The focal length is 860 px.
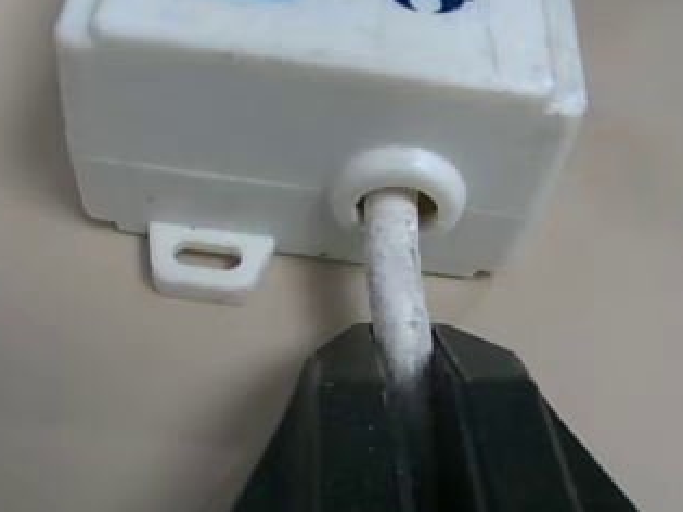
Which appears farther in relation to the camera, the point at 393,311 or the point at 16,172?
the point at 16,172

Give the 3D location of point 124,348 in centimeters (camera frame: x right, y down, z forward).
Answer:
(-2.8, 1.2, 11.0)

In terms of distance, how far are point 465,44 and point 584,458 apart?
0.055 meters

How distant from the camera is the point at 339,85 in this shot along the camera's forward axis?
102mm

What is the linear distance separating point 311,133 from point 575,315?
0.148 ft

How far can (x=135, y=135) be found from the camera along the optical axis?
0.110m

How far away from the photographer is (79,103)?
10.6 centimetres

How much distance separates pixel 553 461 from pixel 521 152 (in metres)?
0.049

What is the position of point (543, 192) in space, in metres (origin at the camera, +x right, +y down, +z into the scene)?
(0.026, -0.008, 0.113)

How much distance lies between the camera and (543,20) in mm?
111

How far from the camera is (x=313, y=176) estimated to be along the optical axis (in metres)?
0.112

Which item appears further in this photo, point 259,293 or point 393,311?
point 259,293

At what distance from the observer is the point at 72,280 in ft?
0.376

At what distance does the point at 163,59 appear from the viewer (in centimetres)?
10.0

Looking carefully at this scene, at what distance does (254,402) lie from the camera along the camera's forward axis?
10.8 cm

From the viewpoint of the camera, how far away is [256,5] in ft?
0.344

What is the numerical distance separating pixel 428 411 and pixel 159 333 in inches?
1.67

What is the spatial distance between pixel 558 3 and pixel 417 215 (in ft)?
0.110

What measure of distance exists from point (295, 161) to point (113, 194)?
2.6cm

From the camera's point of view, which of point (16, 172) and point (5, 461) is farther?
point (16, 172)

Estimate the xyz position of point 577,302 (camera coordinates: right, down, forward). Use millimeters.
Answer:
(33, 7, 122)
